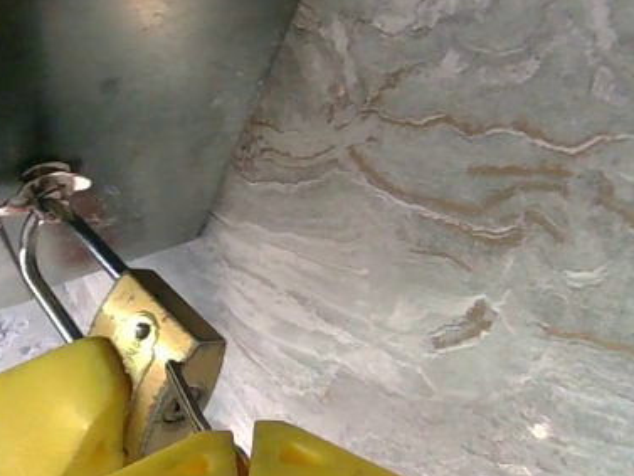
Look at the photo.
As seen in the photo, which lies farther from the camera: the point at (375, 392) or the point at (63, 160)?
the point at (375, 392)
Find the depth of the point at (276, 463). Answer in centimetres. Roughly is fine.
about 8 cm
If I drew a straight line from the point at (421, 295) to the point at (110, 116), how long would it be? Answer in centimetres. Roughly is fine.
about 8 cm
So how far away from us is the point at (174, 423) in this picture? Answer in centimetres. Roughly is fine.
about 12 cm
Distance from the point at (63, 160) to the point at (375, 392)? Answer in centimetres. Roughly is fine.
about 10 cm
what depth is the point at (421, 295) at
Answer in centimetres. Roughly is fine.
about 16 cm
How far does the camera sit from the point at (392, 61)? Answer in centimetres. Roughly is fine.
about 14 cm
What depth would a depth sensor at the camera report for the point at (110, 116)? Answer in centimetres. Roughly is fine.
about 14 cm
